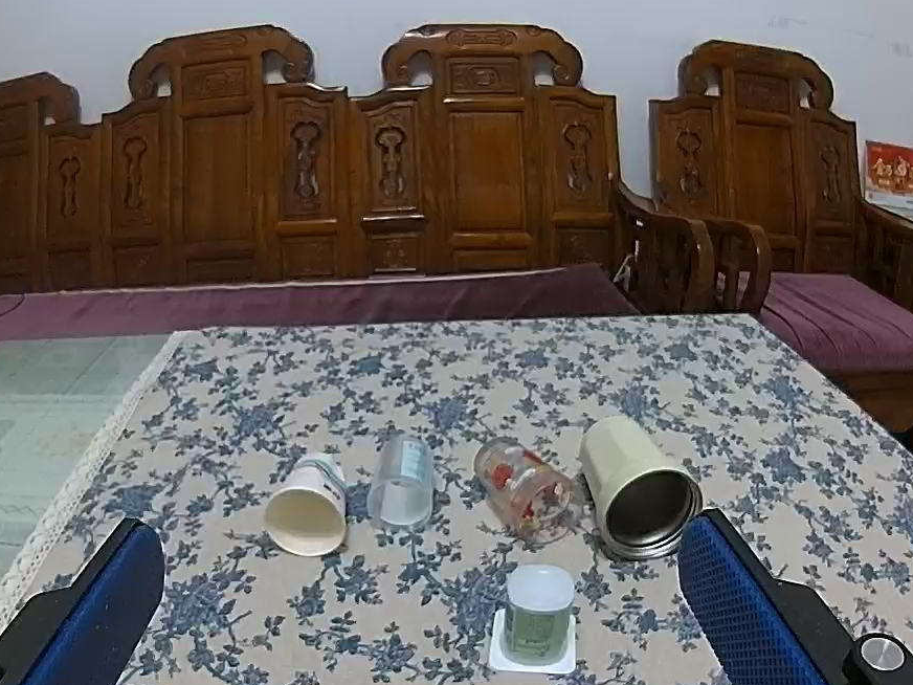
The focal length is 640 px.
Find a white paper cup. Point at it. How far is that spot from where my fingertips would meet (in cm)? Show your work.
Where the fingertips would meet: pixel (421, 506), depth ≈ 13.1 cm
White paper cup: pixel (305, 517), depth ≈ 53.0 cm
Ahead = object depth - fingertip depth = 53.0 - 13.1 = 39.9 cm
Right of the fingertips ≈ -10.0 cm
Down from the fingertips ≈ 11.8 cm
Distance = √(ahead² + right² + down²) = √(39.9² + (-10.0)² + 11.8²) = 42.8 cm
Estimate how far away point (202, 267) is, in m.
1.66
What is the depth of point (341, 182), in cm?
163.4
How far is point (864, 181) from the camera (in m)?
1.60
